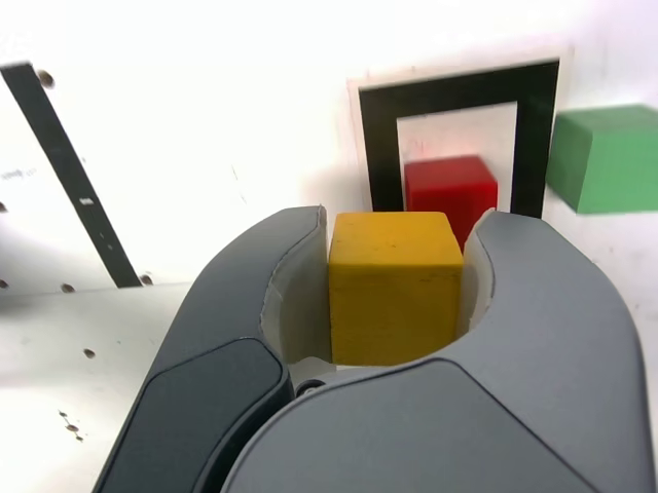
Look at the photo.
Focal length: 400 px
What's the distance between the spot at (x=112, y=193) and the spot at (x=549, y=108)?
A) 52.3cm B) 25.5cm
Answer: B
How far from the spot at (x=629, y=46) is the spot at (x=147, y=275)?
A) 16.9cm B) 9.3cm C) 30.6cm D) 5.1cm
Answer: C
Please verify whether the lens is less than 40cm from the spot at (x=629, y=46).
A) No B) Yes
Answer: B
